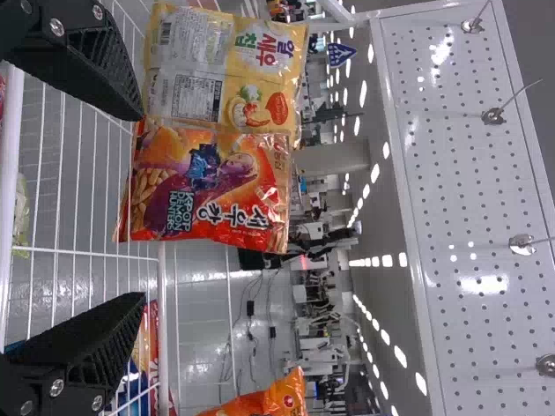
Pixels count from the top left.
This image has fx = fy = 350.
Distance of pixel <436, 16> from camera < 120 centimeters? Answer in JSON.
=> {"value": true}
what is distance of pixel <118, 86> to the camera
Report lengths in centimetres. Answer in JSON.
=> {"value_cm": 13.0}
What's the 3D distance pixel <118, 86> to pixel <219, 21>? Report lengths in centimetres. Answer in JSON.
=> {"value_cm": 39.9}
